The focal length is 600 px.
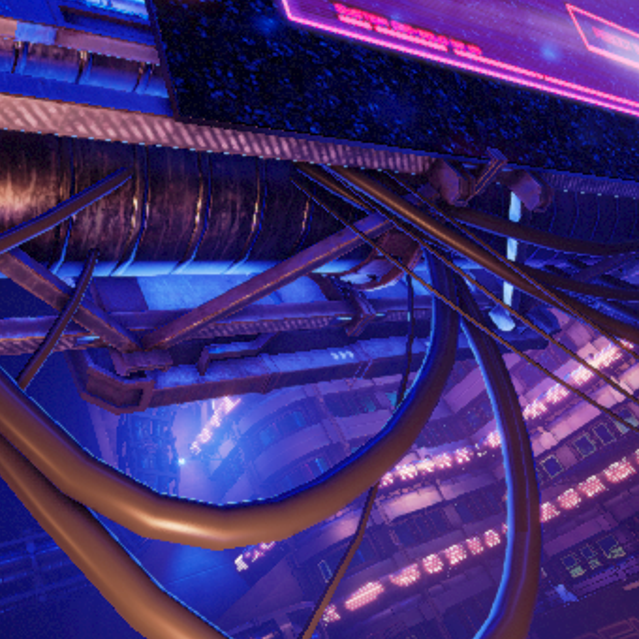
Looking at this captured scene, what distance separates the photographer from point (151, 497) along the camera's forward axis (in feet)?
8.33

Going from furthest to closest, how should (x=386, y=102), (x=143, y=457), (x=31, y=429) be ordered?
(x=143, y=457), (x=386, y=102), (x=31, y=429)

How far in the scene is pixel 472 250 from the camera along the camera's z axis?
4.43 metres

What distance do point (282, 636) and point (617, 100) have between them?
74.2 ft

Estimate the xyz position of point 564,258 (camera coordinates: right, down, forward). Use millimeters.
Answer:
(2973, -766, 7948)

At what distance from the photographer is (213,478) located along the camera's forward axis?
3822cm

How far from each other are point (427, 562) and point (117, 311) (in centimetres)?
2953

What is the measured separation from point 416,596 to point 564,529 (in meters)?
10.5

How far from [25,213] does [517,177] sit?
13.2 ft

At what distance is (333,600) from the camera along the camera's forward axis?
98.5 feet

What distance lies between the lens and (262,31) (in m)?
3.86

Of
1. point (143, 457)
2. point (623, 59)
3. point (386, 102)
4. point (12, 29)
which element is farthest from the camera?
point (143, 457)

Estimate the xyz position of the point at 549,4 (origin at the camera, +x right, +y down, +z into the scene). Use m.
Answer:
(2.54, -3.57, 7.18)

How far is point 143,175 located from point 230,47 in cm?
97

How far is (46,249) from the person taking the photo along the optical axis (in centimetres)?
366

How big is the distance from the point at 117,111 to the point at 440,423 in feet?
127

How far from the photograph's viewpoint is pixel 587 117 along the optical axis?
21.4 feet

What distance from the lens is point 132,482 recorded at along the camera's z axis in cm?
254

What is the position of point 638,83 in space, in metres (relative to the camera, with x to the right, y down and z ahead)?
(3.80, -2.88, 7.89)

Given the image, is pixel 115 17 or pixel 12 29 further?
pixel 115 17

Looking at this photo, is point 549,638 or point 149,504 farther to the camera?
point 549,638

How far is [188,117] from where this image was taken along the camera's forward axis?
126 inches

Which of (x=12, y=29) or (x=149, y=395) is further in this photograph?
(x=149, y=395)
